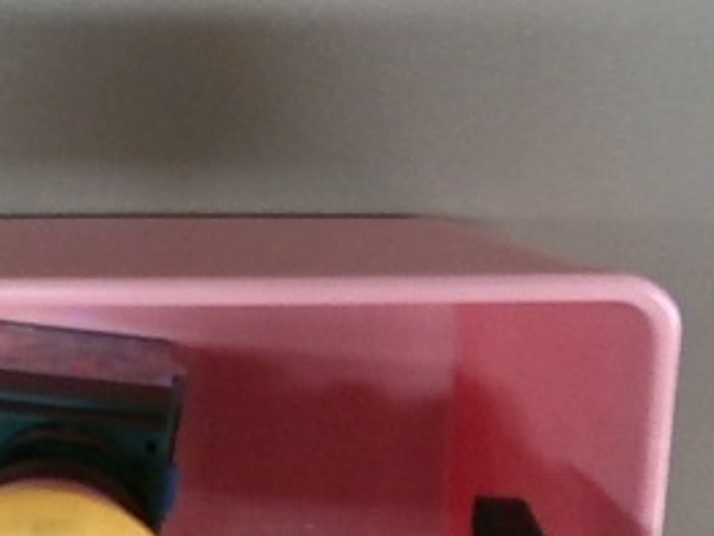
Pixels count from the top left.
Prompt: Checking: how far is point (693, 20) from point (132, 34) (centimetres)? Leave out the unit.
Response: 10.9

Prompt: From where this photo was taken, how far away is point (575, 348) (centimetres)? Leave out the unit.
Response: 16.8

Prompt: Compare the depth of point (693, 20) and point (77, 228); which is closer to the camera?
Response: point (77, 228)

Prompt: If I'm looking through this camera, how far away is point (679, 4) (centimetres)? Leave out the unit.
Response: 21.0

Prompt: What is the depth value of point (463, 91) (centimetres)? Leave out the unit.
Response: 20.5

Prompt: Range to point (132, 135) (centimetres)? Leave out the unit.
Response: 19.4

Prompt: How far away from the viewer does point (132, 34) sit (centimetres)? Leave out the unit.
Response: 18.9

